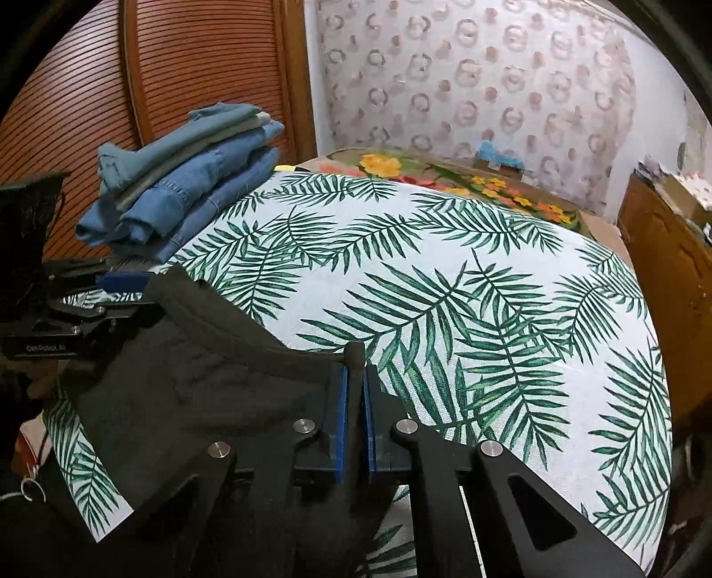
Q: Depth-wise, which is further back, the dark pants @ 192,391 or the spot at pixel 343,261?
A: the spot at pixel 343,261
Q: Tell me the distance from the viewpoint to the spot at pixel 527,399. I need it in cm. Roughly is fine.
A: around 14 centimeters
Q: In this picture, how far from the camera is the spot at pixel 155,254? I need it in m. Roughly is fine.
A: around 0.25 meters
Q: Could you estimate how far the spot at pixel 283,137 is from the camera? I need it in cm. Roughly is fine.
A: around 108 centimeters
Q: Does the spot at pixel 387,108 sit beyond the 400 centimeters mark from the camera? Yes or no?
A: no
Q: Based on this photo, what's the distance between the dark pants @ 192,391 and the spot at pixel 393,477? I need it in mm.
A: around 135 millimeters
